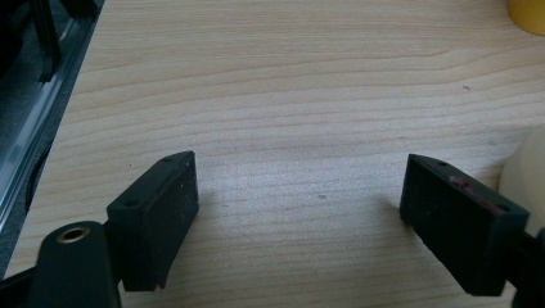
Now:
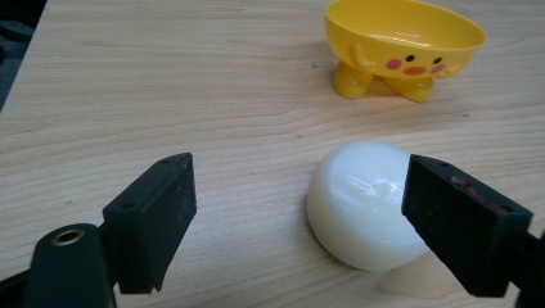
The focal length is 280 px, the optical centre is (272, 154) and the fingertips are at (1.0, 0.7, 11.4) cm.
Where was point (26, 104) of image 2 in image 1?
[114, 34]
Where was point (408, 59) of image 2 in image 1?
out of view
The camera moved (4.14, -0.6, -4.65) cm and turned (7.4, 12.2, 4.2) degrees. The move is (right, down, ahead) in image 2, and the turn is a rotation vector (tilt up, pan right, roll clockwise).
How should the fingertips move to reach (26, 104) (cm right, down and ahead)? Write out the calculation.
In image 1: (114, 34)
Lens distortion: small
Corrected for the turn = (114, 34) rotated by (-7.4, -12.2, -4.2) degrees = (25, 75)
Shift in y = 75 − 104 = -29 px
Pixels from centre = 75 − 154 = -79 px
Depth = (focal length × move down − pixels from centre × move ahead) ÷ shift = (280 × (-0.6) − (-79) × (-4.65)) ÷ (-29) = (-168 − 367.35) ÷ (-29) = -535.35 ÷ (-29) = 18.5 cm
Right of the camera ≈ -16.5 cm
Down from the camera ≈ -3.3 cm
Offset = (right, down, depth) − fingertips = (-16.5, -3.3, 18.5) − (1.0, 0.7, 11.4) = (-17.5, -4.0, 7.1) cm
Would closing now pinch that exact spot? no
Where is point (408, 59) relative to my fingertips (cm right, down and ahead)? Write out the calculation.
In image 1: out of view, so can't triangulate
Estimated depth ≈ 19.0 cm
Right of the camera = (x − centre x) × depth ÷ focal length = (408 − 272) × 19.0 ÷ 280 = 9.2 cm
Down from the camera = (y − centre y) × depth ÷ focal length = (59 − 154) × 19.0 ÷ 280 = -6.4 cm
Offset = (right, down, depth) − fingertips = (9.2, -6.4, 19.0) − (1.0, 0.7, 11.4) = (8.2, -7.1, 7.6) cm
Would closing now pinch that exact spot? no
